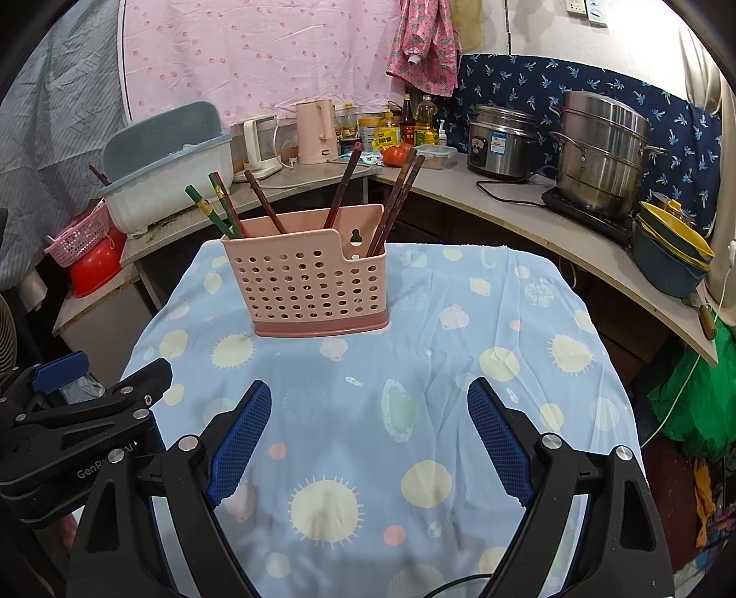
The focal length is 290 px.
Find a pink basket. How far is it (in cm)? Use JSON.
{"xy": [307, 281], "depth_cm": 32.1}
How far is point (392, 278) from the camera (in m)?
0.447
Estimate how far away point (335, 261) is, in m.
0.308
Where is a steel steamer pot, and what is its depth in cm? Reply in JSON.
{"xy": [594, 171], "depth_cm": 48.7}
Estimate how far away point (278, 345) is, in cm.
36.3
